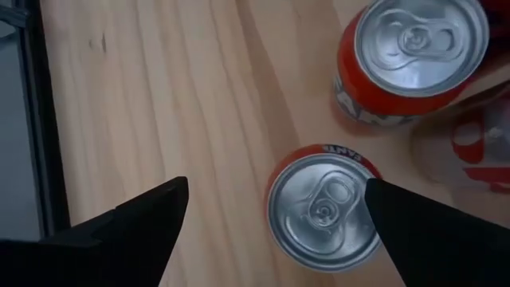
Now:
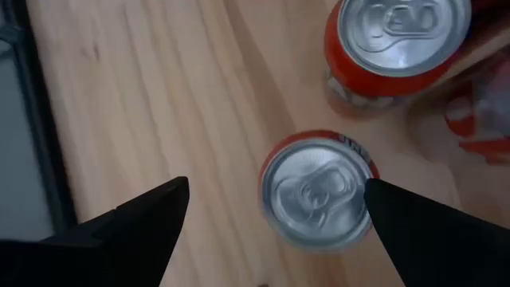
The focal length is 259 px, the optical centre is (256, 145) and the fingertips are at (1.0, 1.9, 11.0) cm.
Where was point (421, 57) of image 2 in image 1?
[435, 79]
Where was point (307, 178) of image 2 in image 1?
[315, 193]
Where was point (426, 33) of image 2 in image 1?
[442, 55]
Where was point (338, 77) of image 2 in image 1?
[349, 92]
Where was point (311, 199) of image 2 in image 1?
[320, 217]
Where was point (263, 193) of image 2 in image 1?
[269, 209]
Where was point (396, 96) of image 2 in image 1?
[406, 115]
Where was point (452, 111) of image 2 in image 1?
[460, 135]
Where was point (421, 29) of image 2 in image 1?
[438, 52]
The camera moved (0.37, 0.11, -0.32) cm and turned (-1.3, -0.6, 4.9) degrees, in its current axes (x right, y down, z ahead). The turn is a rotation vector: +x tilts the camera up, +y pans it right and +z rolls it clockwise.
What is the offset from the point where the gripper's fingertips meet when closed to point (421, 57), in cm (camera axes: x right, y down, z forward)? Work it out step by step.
In image 1: (435, 79)
Lens distortion: small
With the camera's turn undone = (435, 79) rotated by (1.3, 0.6, -4.9) degrees = (434, 57)
Parallax in x = 434 − 421 = 13 px
Pixels from centre = 434 − 256 = 178 px
Depth = (focal length × move right − pixels from centre × move ahead) / parallax = (259 × 0.37 − 178 × (-0.32)) / 13 = (95.83 − (-56.96)) / 13 = 152.79 / 13 = 11.8 cm
Right of the camera = (x − centre x) × depth / focal length = (421 − 256) × 11.8 / 259 = 7.5 cm
Down from the camera = (y − centre y) × depth / focal length = (57 − 145) × 11.8 / 259 = -4.0 cm
Offset = (right, down, depth) − fingertips = (7.5, -4.0, 11.8) − (1.0, 1.9, 11.0) = (6.5, -5.9, 0.8) cm
Between the fingers? no
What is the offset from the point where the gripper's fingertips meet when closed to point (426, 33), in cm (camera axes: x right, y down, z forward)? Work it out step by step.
In image 1: (442, 55)
Lens distortion: small
With the camera's turn undone = (442, 55) rotated by (1.3, 0.6, -4.9) degrees = (439, 32)
Parallax in x = 439 − 426 = 13 px
Pixels from centre = 439 − 256 = 183 px
Depth = (focal length × move right − pixels from centre × move ahead) / parallax = (259 × 0.37 − 183 × (-0.32)) / 13 = (95.83 − (-58.56)) / 13 = 154.39 / 13 = 11.9 cm
Right of the camera ≈ 8.0 cm
Down from the camera ≈ -5.2 cm
Offset = (right, down, depth) − fingertips = (8.0, -5.2, 11.9) − (1.0, 1.9, 11.0) = (7.0, -7.1, 0.9) cm
Between the fingers? no
